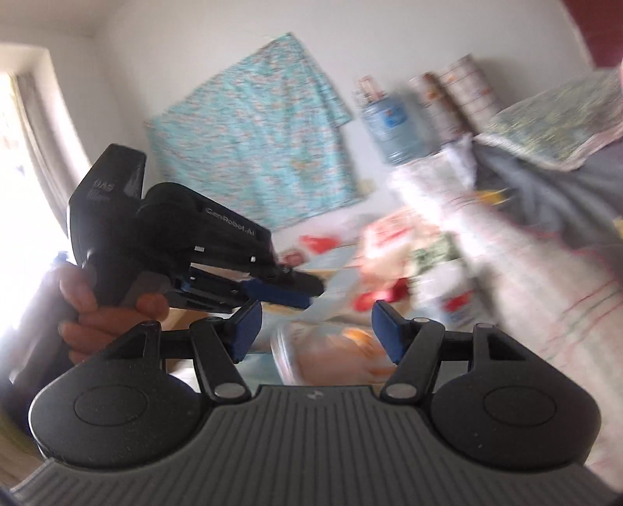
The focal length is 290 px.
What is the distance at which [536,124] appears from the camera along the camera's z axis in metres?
0.352

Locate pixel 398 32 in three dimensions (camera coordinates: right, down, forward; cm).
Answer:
(52.6, -131.1, 147.0)

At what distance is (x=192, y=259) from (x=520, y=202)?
321 mm

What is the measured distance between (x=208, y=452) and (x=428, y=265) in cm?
27.5

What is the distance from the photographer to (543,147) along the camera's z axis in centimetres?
31.6

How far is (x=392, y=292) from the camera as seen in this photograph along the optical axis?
0.337 meters

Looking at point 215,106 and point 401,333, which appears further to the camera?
point 215,106

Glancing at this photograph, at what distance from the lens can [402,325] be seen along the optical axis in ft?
0.298

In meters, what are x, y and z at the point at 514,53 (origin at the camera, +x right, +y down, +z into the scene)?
(1.390, -1.284, 1.366)

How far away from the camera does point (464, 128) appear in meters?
1.522

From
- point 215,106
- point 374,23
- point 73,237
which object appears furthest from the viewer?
point 215,106

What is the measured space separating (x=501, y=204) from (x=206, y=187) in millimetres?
1954

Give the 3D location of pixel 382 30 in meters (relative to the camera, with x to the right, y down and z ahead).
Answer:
(0.426, -1.325, 1.480)

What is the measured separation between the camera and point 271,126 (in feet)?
5.837

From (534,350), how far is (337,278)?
37.8 centimetres

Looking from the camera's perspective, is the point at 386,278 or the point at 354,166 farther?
the point at 354,166

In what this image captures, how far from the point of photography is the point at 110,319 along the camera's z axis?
0.433 feet

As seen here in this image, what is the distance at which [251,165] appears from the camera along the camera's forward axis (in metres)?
1.867

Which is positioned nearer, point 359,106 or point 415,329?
point 415,329

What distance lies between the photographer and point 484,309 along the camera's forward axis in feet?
0.690

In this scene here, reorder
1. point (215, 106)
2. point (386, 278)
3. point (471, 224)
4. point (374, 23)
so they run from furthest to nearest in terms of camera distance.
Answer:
point (215, 106) → point (374, 23) → point (386, 278) → point (471, 224)

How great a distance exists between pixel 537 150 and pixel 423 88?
1399 mm

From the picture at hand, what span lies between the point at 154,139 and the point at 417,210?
2.120 metres
